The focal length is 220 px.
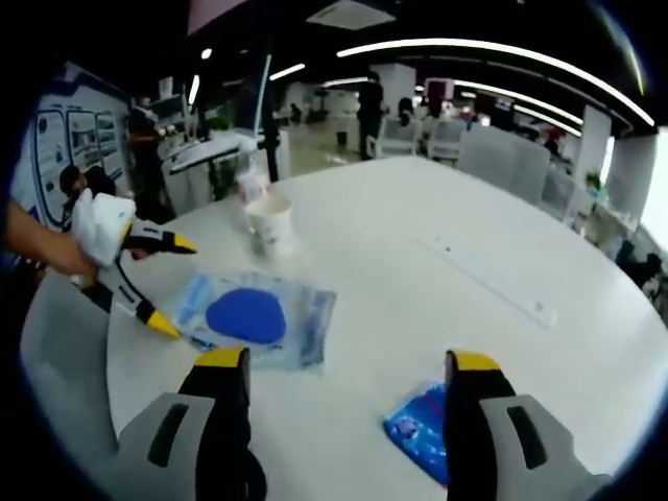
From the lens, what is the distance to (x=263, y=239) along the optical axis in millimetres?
317

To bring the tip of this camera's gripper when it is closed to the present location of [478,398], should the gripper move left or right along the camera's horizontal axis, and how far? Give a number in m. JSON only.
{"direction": "right", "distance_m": 0.041}

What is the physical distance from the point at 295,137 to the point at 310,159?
4.295 feet

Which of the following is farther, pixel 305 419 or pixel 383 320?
pixel 383 320

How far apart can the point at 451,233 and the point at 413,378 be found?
1.013 ft

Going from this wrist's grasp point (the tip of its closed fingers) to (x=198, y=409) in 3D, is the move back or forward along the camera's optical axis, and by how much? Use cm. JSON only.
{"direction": "back", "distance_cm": 7.6}

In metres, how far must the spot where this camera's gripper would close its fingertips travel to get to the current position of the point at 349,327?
0.122

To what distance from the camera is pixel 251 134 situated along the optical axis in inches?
20.25

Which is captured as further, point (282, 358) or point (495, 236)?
point (495, 236)

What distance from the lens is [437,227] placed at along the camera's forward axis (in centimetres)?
42.3

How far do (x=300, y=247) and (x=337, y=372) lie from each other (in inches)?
8.60

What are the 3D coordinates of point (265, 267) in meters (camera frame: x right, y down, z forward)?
(-0.119, 0.021, 0.324)

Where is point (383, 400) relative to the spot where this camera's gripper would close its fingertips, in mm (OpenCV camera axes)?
(27, 85, 49)

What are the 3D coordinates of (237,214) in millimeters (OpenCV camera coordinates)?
(-246, -92, 466)

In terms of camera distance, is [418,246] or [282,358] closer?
[282,358]

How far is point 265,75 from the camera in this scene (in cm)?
40.7

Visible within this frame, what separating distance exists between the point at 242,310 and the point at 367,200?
1.230 ft

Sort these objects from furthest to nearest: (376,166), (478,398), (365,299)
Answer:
(376,166), (365,299), (478,398)

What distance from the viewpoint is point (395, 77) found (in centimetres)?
368.9

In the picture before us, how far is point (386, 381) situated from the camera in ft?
0.631

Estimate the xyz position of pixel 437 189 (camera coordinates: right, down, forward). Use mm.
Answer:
(278, -192, 595)

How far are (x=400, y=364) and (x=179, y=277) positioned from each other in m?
0.361

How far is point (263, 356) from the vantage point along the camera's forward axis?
0.209 meters

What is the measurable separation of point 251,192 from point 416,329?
12.96 inches

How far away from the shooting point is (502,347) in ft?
0.679

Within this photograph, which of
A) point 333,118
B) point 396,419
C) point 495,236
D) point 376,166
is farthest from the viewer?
point 333,118

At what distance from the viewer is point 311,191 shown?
556mm
